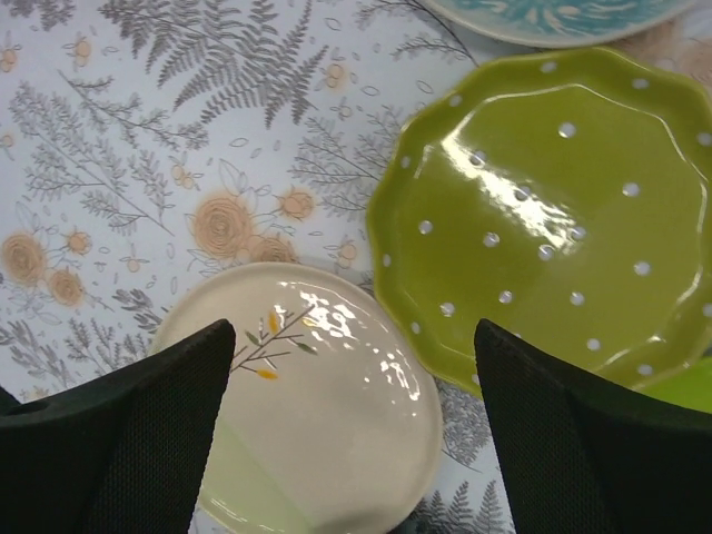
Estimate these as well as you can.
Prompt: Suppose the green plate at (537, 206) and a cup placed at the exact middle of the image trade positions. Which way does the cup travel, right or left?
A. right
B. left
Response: A

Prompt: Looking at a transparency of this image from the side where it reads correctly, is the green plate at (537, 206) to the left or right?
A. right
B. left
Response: A

